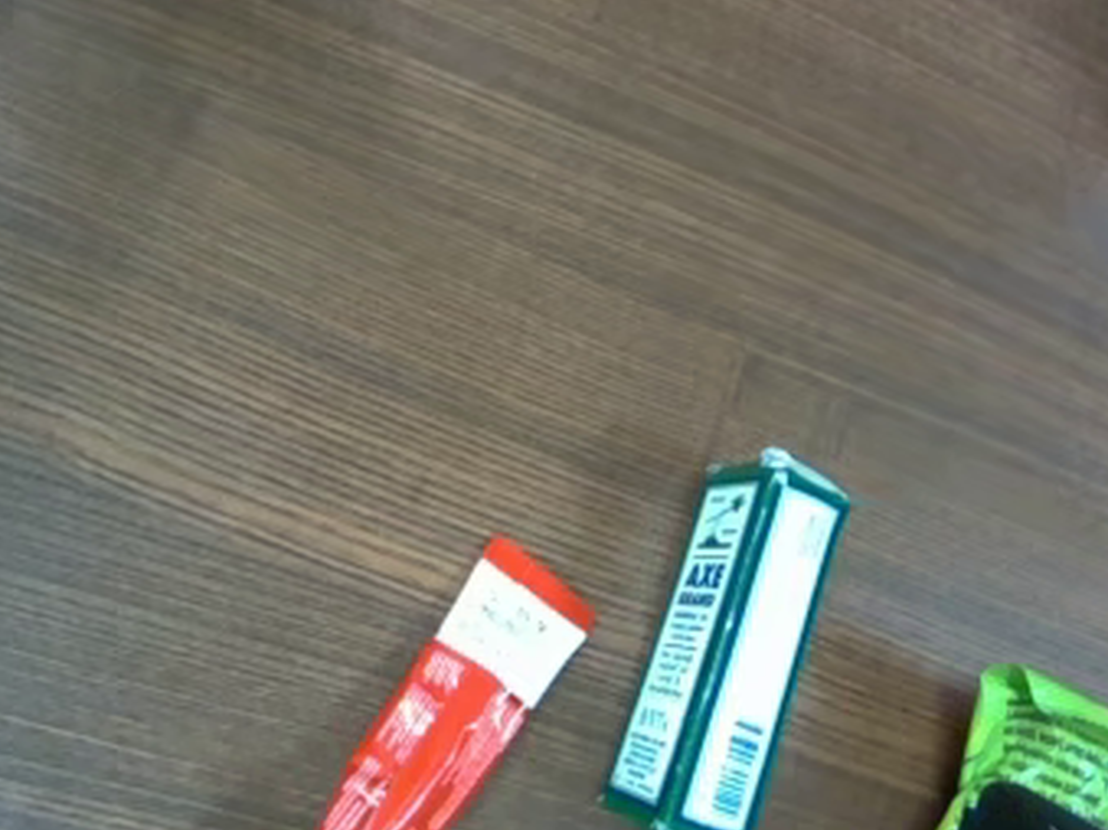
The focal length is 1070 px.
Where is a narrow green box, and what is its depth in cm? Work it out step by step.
Pixel: (688, 776)
Endpoints: (661, 628), (798, 673)
Size in pixels = √((798 − 661)² + (673 − 628)²) = 144 px
Actual size ≈ 3.6 cm
Depth = focal length × actual size ÷ size in pixels = 1070 × 3.6 ÷ 144 = 26.8 cm
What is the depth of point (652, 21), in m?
0.309
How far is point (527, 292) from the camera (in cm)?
28.8
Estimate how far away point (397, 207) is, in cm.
28.1
